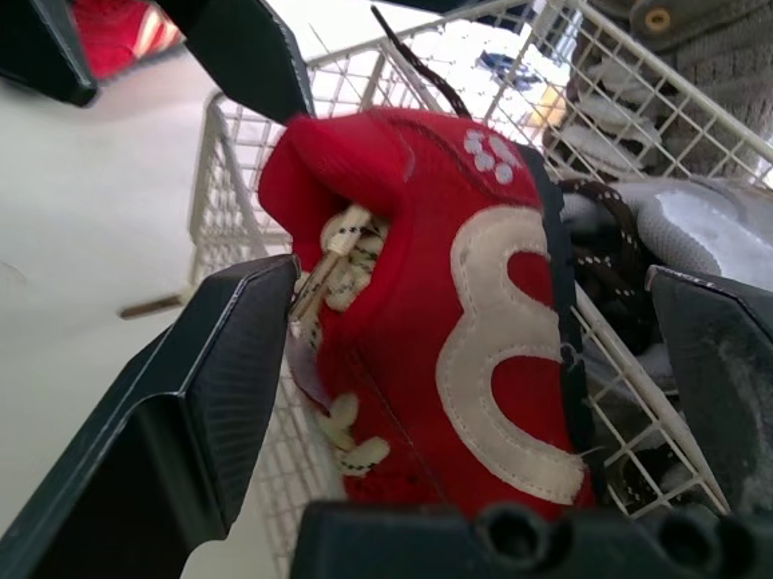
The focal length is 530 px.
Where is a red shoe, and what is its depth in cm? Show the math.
Pixel: (462, 431)
Endpoints: (322, 335), (551, 294)
Size in pixels = √((551 − 322)² + (335 − 294)²) = 233 px
Real size ≈ 4.7 cm
Distance = focal length × real size ÷ size in pixels = 530 × 4.7 ÷ 233 = 10.7 cm
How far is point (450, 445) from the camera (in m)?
0.102
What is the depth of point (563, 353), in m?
0.105
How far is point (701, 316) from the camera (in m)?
0.082
